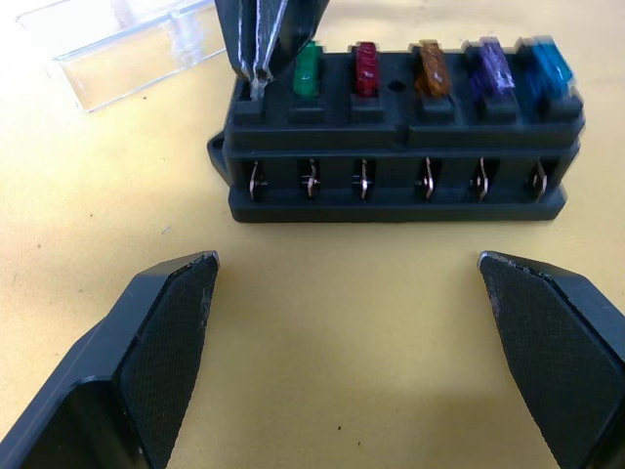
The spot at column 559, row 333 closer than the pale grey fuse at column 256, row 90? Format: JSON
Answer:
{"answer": true}
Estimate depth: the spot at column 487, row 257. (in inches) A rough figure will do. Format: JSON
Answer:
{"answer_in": 4}
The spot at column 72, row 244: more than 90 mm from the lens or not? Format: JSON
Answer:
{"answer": true}
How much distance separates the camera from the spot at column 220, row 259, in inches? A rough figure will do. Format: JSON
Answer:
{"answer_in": 4}
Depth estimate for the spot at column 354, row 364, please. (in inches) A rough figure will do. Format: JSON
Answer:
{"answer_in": 4}
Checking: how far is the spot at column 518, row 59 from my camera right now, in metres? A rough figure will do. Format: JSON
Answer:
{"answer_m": 0.11}
